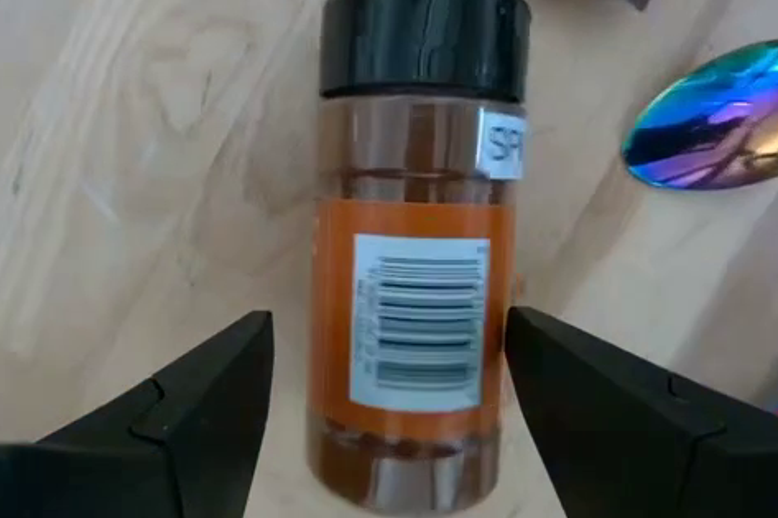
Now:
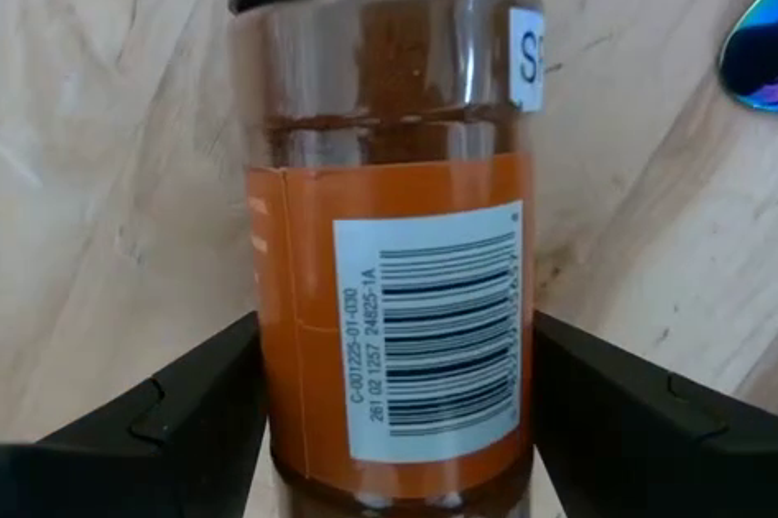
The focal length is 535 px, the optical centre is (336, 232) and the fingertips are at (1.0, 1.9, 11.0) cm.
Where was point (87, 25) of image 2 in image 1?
[168, 104]
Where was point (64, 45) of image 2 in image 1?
[149, 118]
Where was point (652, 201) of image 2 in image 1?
[582, 247]
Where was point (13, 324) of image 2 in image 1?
[84, 333]
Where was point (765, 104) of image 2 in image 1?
[655, 181]
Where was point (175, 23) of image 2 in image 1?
[235, 106]
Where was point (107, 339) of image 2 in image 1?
[160, 346]
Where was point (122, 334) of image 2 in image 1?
[170, 340]
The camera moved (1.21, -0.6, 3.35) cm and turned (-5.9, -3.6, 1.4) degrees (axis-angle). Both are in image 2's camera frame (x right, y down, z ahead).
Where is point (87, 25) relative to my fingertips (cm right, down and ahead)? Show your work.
Same point in image 1: (168, 104)
Lens distortion: small
With the camera's turn undone = (168, 104) rotated by (5.9, 3.6, -1.4) degrees = (196, 51)
Shift in x = 196 − 87 = 109 px
Pixels from centre = 196 − 336 = -140 px
Depth = (focal length × move right − pixels from centre × move ahead) ÷ shift = (535 × 1.21 − (-140) × 3.35) ÷ 109 = (647.35 − (-469)) ÷ 109 = 1116.35 ÷ 109 = 10.2 cm
Right of the camera = (x − centre x) × depth ÷ focal length = (87 − 336) × 10.2 ÷ 535 = -4.7 cm
Down from the camera = (y − centre y) × depth ÷ focal length = (25 − 232) × 10.2 ÷ 535 = -3.9 cm
Offset = (right, down, depth) − fingertips = (-4.7, -3.9, 10.2) − (1.0, 1.9, 11.0) = (-5.7, -5.8, -0.8) cm
Between the fingers? no
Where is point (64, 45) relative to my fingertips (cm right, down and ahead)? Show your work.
Same point in image 1: (149, 118)
Lens distortion: small
With the camera's turn undone = (149, 118) rotated by (5.9, 3.6, -1.4) degrees = (178, 66)
Shift in x = 178 − 64 = 114 px
Pixels from centre = 178 − 336 = -158 px
Depth = (focal length × move right − pixels from centre × move ahead) ÷ shift = (535 × 1.21 − (-158) × 3.35) ÷ 114 = (647.35 − (-529.3)) ÷ 114 = 1176.65 ÷ 114 = 10.3 cm
Right of the camera = (x − centre x) × depth ÷ focal length = (64 − 336) × 10.3 ÷ 535 = -5.2 cm
Down from the camera = (y − centre y) × depth ÷ focal length = (45 − 232) × 10.3 ÷ 535 = -3.6 cm
Offset = (right, down, depth) − fingertips = (-5.2, -3.6, 10.3) − (1.0, 1.9, 11.0) = (-6.2, -5.5, -0.7) cm
Between the fingers? no
